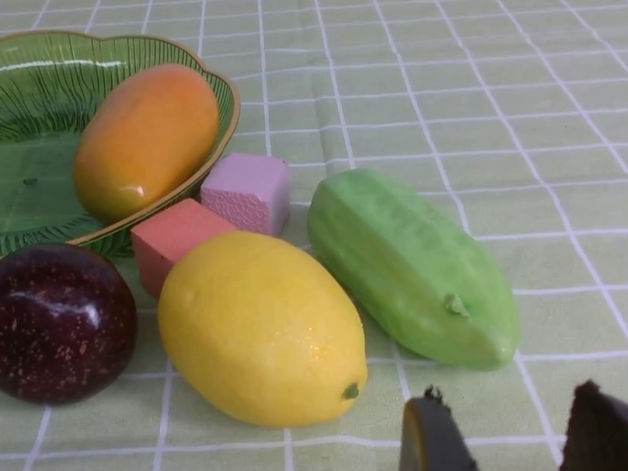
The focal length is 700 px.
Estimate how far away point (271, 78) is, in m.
0.522
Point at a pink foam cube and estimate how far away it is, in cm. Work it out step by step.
Pixel: (248, 192)
Edge pixels: (204, 180), (289, 200)
Apparent span = √((289 − 204)² + (200 − 180)²) = 87 px
Actual span ≈ 4.7 cm
Depth = focal length × actual span / apparent span = 700 × 4.7 / 87 = 37.8 cm
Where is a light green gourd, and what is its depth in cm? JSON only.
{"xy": [409, 266], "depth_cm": 28.9}
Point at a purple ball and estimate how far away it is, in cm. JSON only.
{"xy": [48, 319], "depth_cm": 27.0}
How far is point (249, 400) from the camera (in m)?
0.258
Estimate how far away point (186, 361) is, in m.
0.268
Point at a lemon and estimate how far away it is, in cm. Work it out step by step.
Pixel: (263, 327)
Edge pixels: (184, 254), (344, 414)
Apparent span = √((344 − 184)² + (414 − 254)²) = 226 px
Actual span ≈ 8.8 cm
Depth = focal length × actual span / apparent span = 700 × 8.8 / 226 = 27.3 cm
